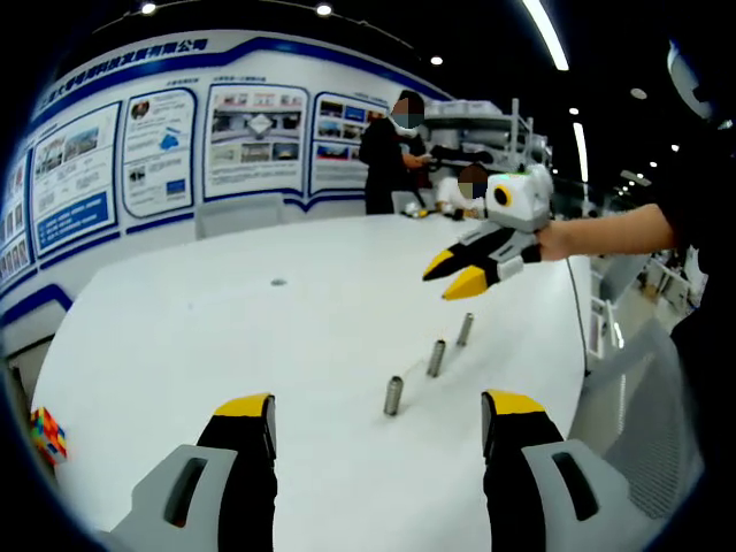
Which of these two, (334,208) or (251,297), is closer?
(251,297)

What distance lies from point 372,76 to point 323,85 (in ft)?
2.128

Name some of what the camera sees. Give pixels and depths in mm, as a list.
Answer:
- springs [437,358]: 293 mm

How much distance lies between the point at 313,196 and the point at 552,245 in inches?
91.14

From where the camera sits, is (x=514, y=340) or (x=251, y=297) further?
(x=251, y=297)

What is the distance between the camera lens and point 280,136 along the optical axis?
5.819 feet

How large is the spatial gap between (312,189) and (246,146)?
790 mm

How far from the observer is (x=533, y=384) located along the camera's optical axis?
0.280 metres

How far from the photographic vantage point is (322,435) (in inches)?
8.50

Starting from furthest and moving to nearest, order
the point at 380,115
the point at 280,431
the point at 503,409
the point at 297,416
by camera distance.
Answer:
1. the point at 380,115
2. the point at 297,416
3. the point at 280,431
4. the point at 503,409

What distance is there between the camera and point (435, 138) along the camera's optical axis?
2.880 meters

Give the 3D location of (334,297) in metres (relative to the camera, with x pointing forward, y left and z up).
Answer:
(0.485, 0.080, -0.030)

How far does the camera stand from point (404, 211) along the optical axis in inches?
58.88

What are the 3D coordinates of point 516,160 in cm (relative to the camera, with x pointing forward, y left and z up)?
(203.3, -151.5, 129.2)

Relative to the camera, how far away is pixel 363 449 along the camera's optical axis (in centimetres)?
20.5

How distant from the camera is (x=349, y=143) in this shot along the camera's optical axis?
224.3 cm

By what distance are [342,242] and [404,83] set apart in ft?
9.118

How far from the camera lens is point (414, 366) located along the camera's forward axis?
0.323 metres
